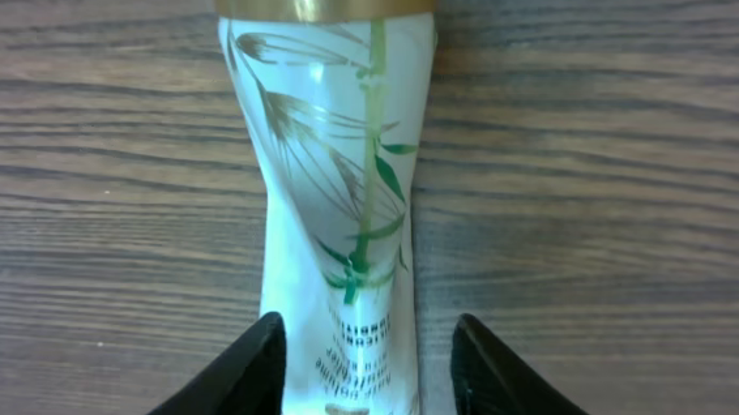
[INFO] the tube approach depth from the jaw tips: 9 mm
[INFO] offset from gripper axis to the tube: 7 mm to the left / 64 mm up
